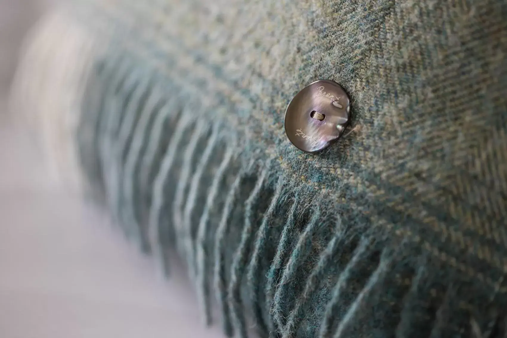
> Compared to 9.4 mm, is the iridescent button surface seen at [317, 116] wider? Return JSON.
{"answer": true}
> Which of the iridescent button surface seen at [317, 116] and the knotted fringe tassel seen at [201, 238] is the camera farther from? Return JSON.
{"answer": "knotted fringe tassel"}
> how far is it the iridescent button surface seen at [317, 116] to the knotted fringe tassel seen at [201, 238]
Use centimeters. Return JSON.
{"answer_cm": 6.0}
